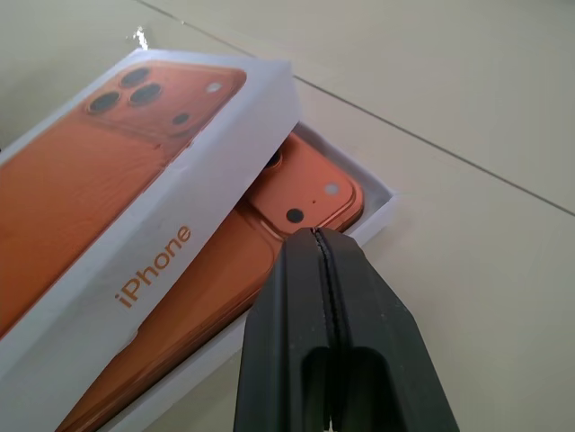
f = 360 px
estimated 3D distance, point (197, 373) to point (196, 136): 8 cm
point (196, 136) distance from viewpoint: 13 cm
point (281, 139) camera depth: 15 cm
farthest of point (197, 373) and point (114, 75): Point (114, 75)
real distance point (281, 139) to point (42, 133): 11 cm
point (225, 214) observed depth: 13 cm
